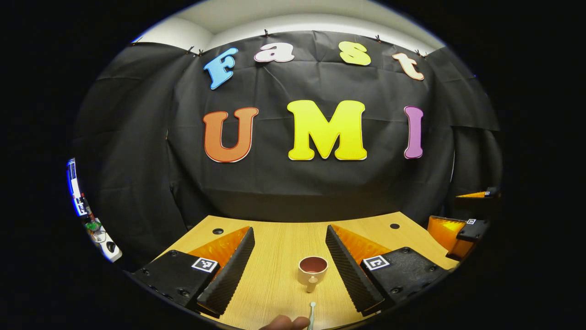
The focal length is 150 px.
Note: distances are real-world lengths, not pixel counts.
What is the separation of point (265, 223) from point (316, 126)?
50.4 cm

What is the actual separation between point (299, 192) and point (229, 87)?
0.62 metres

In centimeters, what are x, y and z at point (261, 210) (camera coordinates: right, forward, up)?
(-13.2, 60.3, -20.8)

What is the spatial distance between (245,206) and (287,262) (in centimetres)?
33.8

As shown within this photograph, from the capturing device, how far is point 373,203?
0.59 metres

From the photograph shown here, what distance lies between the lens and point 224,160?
22.59 inches

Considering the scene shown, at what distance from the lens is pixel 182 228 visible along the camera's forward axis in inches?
24.27

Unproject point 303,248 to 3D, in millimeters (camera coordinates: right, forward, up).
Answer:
(39, 433, -315)

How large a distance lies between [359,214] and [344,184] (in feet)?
0.66

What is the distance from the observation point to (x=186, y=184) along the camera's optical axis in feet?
2.07

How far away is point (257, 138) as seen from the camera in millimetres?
555

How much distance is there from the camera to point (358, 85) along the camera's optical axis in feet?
1.55

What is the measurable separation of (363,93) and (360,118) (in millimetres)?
130

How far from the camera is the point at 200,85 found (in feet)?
1.74

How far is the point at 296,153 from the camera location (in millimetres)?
550

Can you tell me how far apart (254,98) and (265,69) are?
170 millimetres

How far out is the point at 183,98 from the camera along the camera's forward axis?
20.71 inches

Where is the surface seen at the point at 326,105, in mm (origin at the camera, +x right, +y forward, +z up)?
(132, 508, 275)
